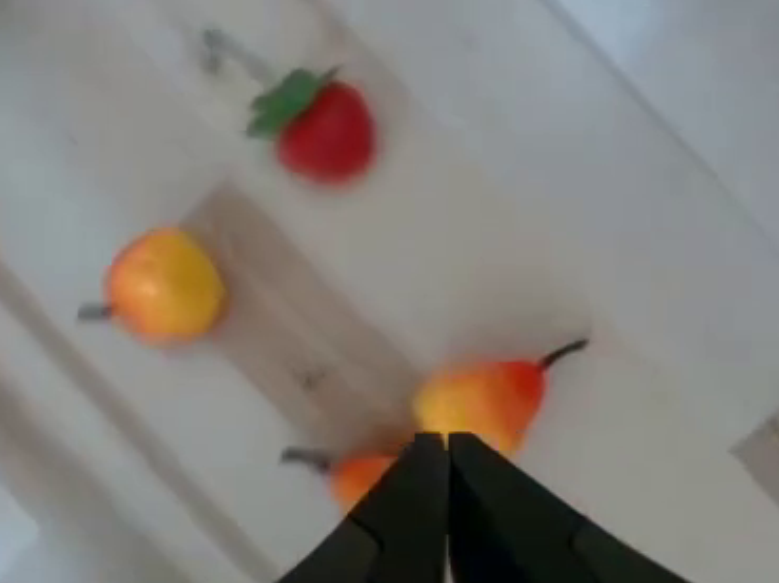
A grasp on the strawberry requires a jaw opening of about 3.1 cm.
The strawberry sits 17.3 cm from the camera.
